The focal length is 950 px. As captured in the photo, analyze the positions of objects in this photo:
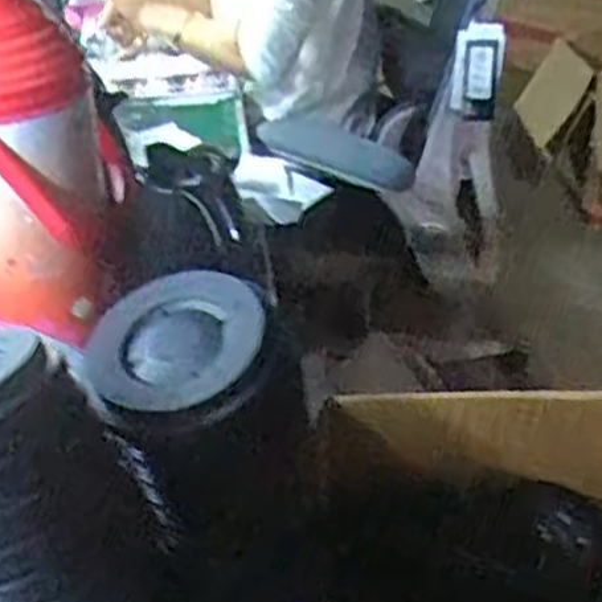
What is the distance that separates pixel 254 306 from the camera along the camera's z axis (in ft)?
1.807

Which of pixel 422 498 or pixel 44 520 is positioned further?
pixel 422 498

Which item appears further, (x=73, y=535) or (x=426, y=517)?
(x=426, y=517)

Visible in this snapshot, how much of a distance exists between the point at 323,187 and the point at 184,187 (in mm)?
484

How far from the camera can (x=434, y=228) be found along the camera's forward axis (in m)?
1.482

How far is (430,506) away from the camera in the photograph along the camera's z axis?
906 mm

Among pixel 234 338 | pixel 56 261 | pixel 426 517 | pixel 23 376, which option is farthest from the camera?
pixel 426 517

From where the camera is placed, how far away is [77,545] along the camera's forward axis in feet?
1.694

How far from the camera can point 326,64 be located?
136.6 centimetres

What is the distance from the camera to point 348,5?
1249 millimetres

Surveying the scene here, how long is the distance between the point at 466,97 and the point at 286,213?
13.89 inches

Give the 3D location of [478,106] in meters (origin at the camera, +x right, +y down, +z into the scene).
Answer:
(0.238, -0.261, 1.335)

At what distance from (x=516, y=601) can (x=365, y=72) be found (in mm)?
802

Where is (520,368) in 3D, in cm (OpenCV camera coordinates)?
(48.2, 15.1, 212.9)

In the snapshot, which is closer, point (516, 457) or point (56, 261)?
point (56, 261)

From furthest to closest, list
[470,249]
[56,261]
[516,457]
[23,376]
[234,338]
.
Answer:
[470,249] > [516,457] > [56,261] > [234,338] > [23,376]

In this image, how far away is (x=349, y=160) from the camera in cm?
140.7

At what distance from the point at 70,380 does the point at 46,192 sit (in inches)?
12.64

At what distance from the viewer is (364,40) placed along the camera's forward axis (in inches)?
51.16

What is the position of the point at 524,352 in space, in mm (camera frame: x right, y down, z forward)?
(486, 115, 2114)

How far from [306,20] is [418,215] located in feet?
1.071

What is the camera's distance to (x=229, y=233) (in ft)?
2.642

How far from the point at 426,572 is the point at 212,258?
0.348 metres
